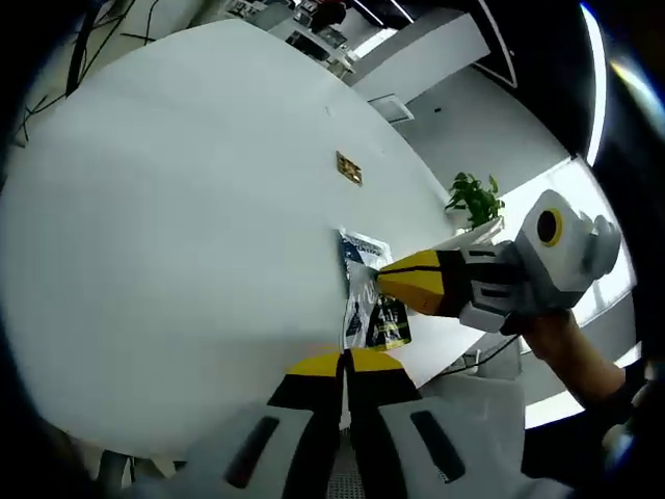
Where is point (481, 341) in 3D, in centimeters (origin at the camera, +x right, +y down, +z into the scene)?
(157.3, 101.3, 186.7)

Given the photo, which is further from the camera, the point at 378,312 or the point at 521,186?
the point at 521,186

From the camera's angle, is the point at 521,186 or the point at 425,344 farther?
the point at 521,186

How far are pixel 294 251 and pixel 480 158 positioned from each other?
3034mm

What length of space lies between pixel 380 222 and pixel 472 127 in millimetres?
3162

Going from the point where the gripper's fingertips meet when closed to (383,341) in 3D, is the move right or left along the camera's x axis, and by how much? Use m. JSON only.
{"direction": "right", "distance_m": 0.059}

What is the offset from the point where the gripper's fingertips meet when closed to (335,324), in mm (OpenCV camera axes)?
(0, 25, 86)

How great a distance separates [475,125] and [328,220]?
130.34 inches

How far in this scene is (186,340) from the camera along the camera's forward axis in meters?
0.111

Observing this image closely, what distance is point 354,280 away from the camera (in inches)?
5.91

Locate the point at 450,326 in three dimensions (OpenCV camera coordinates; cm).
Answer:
(26.2, 18.2, 44.0)

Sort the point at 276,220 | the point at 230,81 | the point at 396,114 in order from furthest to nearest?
the point at 396,114
the point at 230,81
the point at 276,220

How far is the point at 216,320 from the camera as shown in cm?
13.3

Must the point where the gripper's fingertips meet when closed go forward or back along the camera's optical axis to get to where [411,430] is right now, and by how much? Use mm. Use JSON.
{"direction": "back", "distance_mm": 80}

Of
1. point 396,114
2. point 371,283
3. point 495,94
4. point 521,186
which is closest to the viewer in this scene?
point 371,283

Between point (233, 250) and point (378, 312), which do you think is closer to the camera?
point (233, 250)

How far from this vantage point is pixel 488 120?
2.160 metres

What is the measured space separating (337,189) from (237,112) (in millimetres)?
189

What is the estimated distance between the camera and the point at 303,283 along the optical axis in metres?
0.206

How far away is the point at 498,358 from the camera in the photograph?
4.056 feet

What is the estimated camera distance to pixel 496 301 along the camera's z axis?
0.115 metres

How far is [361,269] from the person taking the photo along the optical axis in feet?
0.505

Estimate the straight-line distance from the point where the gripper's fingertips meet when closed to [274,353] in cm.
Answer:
6.3

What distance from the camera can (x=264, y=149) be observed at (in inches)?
9.70

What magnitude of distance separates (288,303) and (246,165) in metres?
0.152

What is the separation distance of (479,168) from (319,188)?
2.855 m

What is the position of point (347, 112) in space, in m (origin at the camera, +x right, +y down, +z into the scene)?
(0.031, -0.416, 0.582)
